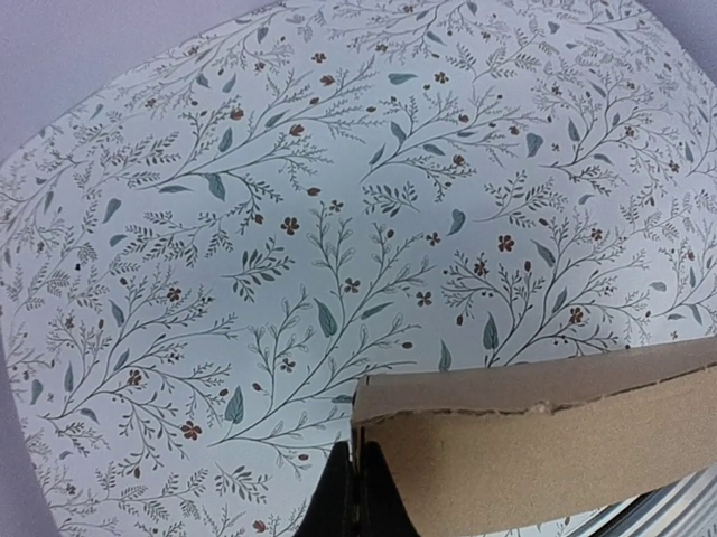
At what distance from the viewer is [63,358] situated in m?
0.315

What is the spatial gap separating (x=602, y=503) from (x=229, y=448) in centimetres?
28.3

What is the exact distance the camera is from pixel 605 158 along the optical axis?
35.4 centimetres

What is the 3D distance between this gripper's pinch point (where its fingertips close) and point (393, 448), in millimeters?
33

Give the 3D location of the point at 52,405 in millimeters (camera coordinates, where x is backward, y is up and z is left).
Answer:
(-302, -154, 325)

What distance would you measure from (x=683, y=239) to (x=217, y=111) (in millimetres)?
551

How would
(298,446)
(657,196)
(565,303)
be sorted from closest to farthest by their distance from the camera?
(298,446) → (565,303) → (657,196)

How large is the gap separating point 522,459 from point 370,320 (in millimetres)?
207

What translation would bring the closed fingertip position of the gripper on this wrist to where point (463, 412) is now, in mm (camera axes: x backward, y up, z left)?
(-31, 0, -38)

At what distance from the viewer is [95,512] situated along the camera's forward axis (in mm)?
271

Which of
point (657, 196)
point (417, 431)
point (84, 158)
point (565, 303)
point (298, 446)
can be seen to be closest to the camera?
point (417, 431)

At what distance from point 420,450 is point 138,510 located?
1.076ft

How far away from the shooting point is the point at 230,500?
0.912 ft

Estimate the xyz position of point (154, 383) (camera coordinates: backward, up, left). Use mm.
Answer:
(-308, -112, 185)

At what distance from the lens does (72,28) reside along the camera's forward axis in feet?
1.025

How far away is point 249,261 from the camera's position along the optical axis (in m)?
0.336

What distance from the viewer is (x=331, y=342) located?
0.314 metres

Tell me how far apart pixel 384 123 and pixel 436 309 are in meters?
0.192

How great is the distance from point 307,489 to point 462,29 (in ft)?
1.740

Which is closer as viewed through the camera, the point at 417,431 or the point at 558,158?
the point at 417,431

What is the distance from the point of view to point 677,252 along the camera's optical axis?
322 mm

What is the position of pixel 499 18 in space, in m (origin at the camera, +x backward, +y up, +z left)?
(-0.416, 0.326, -0.193)

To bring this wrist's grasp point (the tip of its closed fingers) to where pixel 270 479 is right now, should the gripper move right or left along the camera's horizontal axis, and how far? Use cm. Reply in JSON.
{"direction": "left", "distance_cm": 7.2}

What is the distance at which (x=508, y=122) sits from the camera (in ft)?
1.206

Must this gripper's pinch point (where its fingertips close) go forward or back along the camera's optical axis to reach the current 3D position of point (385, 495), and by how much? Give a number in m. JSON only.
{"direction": "back", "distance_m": 0.025}

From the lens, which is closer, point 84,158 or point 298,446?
point 298,446

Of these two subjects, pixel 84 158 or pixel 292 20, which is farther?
pixel 292 20
